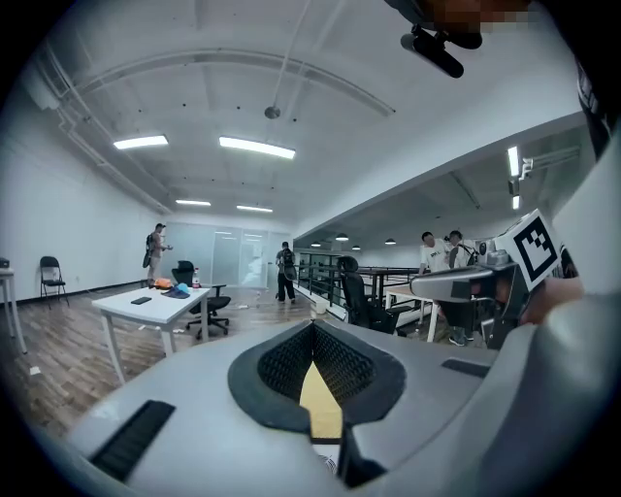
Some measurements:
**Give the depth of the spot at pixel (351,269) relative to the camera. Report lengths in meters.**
Approx. 1.21 metres.

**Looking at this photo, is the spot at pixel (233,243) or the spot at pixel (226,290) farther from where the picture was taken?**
The spot at pixel (233,243).

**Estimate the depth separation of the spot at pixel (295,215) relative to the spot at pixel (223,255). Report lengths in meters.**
Approx. 1.20 metres.

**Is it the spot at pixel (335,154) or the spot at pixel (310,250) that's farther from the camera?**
The spot at pixel (310,250).

